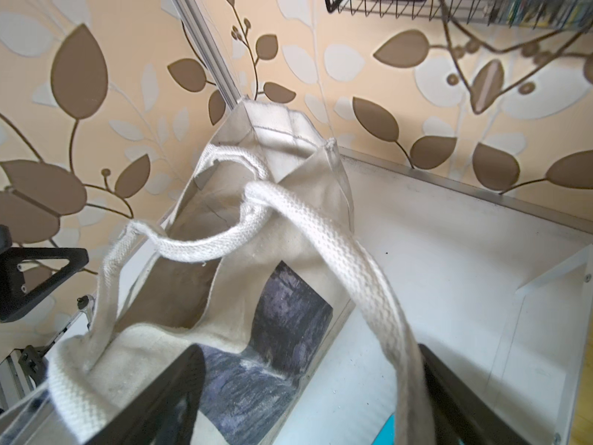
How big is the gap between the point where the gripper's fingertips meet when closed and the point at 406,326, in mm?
41

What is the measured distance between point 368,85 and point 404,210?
0.740ft

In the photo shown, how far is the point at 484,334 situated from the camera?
0.340 m

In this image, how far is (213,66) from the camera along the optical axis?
0.637 m

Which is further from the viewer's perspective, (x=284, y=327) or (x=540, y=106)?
(x=540, y=106)

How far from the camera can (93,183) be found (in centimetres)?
55.2

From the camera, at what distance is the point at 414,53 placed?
35.5 cm

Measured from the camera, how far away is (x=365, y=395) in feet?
1.136

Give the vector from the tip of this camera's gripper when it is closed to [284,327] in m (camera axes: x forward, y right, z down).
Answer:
(0.123, -0.012, 0.036)

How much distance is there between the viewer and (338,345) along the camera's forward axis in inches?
15.18

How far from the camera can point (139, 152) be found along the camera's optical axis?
596 mm

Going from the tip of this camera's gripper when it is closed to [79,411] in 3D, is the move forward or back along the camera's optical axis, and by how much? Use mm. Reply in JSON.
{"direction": "forward", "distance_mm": 27}

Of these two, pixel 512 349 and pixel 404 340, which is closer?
pixel 404 340

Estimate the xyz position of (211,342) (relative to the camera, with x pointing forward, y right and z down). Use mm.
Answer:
(171, -56, 75)

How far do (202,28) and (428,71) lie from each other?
0.510 meters

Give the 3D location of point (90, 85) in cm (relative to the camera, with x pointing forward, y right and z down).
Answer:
(48.8, -39.2, -24.4)

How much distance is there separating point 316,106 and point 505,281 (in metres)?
0.465

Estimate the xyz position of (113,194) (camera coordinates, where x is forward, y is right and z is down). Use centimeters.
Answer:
(58.9, -41.7, -6.0)

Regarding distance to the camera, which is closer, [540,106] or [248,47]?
[540,106]

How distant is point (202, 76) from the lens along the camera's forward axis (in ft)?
2.119

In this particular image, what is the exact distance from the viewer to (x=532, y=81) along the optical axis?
297mm

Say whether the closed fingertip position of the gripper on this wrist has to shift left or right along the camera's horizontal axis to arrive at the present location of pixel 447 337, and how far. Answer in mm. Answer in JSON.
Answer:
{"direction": "right", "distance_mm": 213}

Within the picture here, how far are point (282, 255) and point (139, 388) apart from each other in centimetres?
12.2

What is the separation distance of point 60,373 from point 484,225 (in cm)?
52.4

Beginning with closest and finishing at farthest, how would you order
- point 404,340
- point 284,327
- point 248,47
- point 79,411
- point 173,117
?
1. point 404,340
2. point 79,411
3. point 284,327
4. point 248,47
5. point 173,117

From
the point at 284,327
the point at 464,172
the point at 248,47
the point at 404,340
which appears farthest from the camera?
the point at 248,47

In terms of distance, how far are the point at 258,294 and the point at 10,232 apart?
1.892 ft
